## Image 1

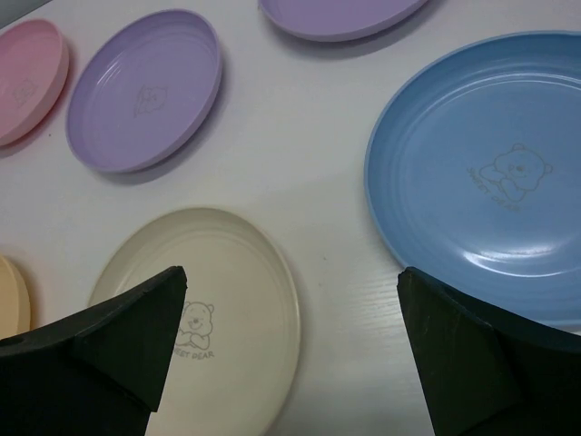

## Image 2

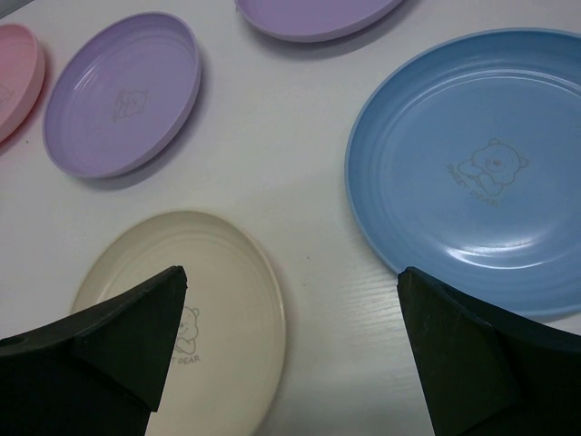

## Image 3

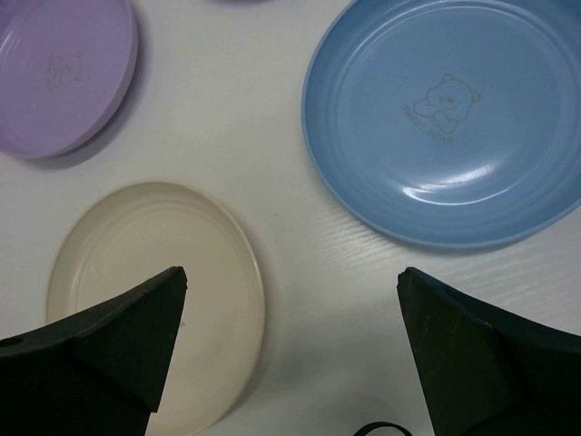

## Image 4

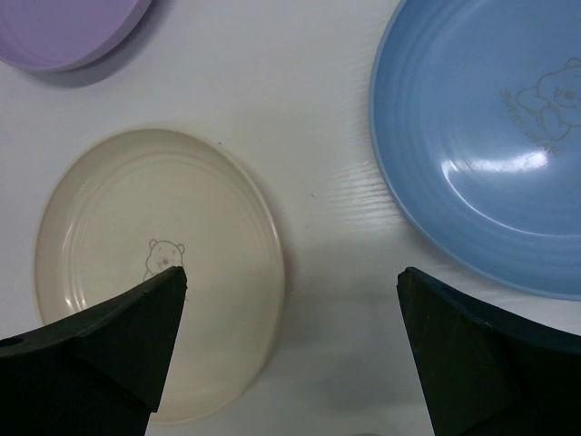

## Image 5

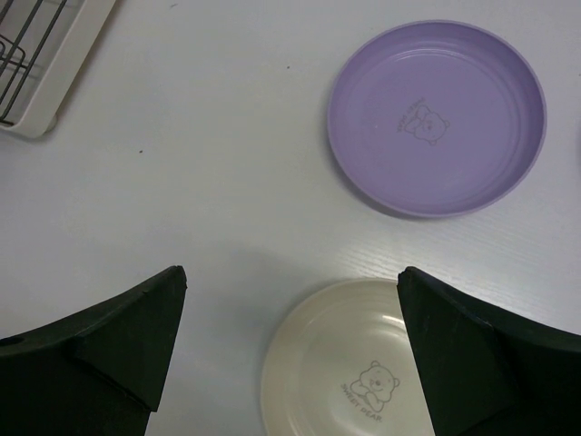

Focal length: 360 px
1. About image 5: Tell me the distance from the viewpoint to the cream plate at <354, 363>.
328 mm
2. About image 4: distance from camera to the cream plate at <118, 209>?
265 mm
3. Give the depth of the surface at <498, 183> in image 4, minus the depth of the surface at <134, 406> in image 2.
93 mm
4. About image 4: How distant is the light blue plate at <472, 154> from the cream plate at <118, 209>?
242 mm
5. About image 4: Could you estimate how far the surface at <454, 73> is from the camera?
198 mm
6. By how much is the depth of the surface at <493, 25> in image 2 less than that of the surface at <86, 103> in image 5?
141 mm
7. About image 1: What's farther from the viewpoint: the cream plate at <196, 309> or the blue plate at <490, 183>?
The cream plate
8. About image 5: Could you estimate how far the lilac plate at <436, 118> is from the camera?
357 mm
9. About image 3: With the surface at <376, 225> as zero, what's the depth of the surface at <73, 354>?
-156 mm
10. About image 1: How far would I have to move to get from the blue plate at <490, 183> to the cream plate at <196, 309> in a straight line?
241 mm
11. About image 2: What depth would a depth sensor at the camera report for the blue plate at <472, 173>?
248 mm
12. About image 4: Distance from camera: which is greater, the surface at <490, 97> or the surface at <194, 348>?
The surface at <194, 348>
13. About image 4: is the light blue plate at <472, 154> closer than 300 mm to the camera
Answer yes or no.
Yes
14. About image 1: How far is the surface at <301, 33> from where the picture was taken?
325 mm
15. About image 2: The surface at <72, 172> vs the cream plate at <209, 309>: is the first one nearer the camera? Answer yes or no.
No
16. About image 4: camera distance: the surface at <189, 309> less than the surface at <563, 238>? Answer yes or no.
No
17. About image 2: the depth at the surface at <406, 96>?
272 mm
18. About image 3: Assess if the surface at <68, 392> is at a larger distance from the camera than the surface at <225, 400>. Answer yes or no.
No
